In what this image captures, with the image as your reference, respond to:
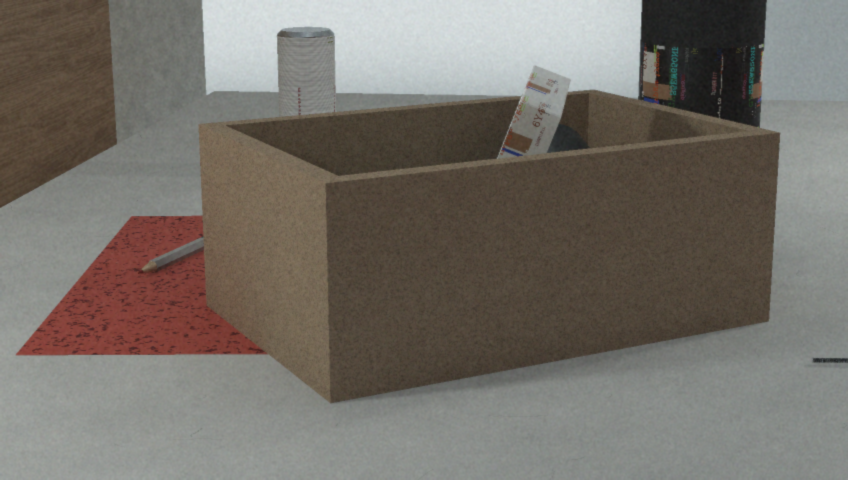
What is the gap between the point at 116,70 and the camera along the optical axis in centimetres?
577.4

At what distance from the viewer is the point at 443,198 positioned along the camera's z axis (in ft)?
2.499

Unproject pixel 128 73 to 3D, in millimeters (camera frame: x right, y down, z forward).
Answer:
(-1215, -685, 5850)

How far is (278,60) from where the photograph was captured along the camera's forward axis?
1302 millimetres

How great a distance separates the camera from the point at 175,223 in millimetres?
1145

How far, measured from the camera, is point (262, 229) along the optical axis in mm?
818

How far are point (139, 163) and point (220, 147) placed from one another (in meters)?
0.538

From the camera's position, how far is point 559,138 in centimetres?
93.9

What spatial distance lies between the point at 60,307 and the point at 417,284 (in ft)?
0.930

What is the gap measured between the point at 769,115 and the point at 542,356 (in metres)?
0.908

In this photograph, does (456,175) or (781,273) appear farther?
(781,273)

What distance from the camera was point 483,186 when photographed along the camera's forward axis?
0.772m

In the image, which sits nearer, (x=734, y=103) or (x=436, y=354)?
(x=436, y=354)

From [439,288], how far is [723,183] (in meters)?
0.196

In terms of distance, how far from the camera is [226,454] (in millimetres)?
693

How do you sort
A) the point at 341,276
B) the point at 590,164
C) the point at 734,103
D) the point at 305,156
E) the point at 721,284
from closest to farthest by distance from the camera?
the point at 341,276
the point at 590,164
the point at 721,284
the point at 305,156
the point at 734,103

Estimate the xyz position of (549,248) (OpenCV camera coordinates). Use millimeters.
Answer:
(71, 5, 801)

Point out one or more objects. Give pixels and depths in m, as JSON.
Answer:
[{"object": "pencil", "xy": [173, 256], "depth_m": 1.022}]
